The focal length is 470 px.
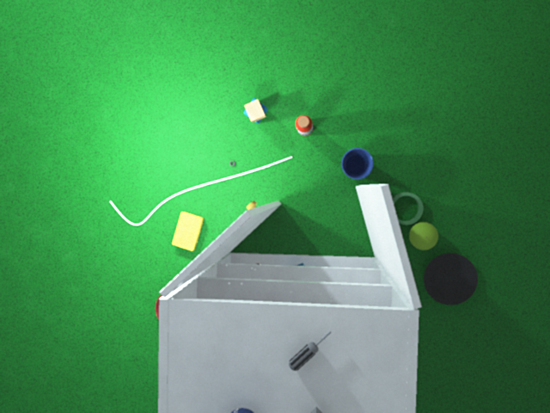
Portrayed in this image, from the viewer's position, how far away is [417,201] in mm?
1384

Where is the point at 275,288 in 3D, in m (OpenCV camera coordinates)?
(0.001, 0.180, 1.034)

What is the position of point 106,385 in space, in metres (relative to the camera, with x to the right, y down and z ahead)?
(-0.546, 0.580, 1.520)

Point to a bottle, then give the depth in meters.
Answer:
(304, 125), 1.282 meters

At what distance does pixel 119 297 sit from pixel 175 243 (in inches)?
10.48

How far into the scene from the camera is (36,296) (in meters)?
1.532

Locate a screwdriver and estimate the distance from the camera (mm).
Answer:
[305,354], 812 mm

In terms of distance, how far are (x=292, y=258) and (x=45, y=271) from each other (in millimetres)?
804

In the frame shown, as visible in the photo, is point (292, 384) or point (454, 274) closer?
point (292, 384)

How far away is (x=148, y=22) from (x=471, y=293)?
127.3 cm

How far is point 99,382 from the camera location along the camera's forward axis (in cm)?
152.2

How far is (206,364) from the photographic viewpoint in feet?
2.794

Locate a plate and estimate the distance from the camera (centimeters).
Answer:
(450, 279), 139.3 centimeters

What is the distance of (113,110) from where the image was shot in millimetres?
1480

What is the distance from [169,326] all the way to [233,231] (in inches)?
8.27

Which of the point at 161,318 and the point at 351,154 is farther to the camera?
the point at 351,154

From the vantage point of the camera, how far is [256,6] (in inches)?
55.96

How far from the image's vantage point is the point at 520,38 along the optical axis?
134.9 cm

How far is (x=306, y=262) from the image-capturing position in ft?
4.664

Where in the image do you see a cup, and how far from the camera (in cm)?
(357,163), 140.7 cm

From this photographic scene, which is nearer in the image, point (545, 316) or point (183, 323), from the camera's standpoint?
point (183, 323)
